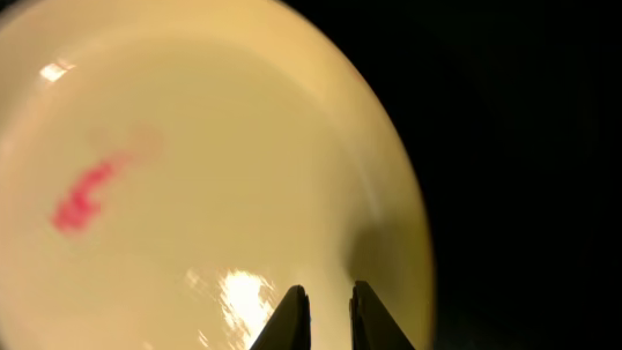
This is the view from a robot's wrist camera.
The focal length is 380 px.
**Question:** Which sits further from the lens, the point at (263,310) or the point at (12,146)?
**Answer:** Ranking the point at (12,146) and the point at (263,310) by depth, the farther comes out as the point at (12,146).

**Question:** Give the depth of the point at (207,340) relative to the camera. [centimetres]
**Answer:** The range from the camera to the point at (207,340) is 12.0 centimeters.

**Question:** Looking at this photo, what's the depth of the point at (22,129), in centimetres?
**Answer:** Along the camera's viewing axis, the point at (22,129) is 13.5 centimeters out.

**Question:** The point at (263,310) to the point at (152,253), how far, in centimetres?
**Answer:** The Euclidean distance from the point at (263,310) to the point at (152,253) measures 4.1 centimeters.

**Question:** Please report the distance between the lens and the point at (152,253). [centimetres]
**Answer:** The point at (152,253) appears at a camera distance of 12.4 centimeters.

